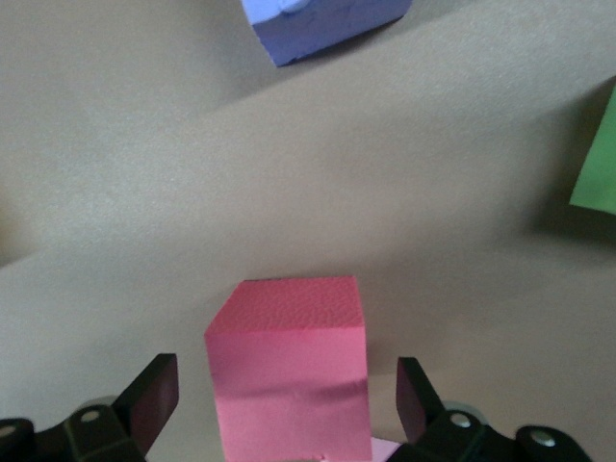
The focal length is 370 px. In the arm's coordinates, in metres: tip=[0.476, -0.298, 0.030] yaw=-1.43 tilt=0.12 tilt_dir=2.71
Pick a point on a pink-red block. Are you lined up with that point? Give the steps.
Pink-red block: pixel (287, 365)
Where the gripper would land: (287, 376)
Gap right in the picture ~ 0.004 m
Gap up in the picture ~ 0.021 m
Picture right, in the arm's axes = (cos(yaw), sin(yaw)) = (cos(-1.43), sin(-1.43)) = (0.140, -0.990)
Picture up, in the arm's axes = (-sin(yaw), cos(yaw)) = (0.990, 0.140)
Move = gap right * picture right + gap up * picture up = 0.004 * (0.140, -0.990) + 0.021 * (0.990, 0.140) = (0.021, -0.001) m
Goal = tip + move = (0.476, -0.298) + (0.021, -0.001) = (0.497, -0.299) m
Length of the move = sqrt(0.021**2 + (-0.001)**2) = 0.021 m
Lined up (within 0.02 m)? 0.021 >= 0.02, so no
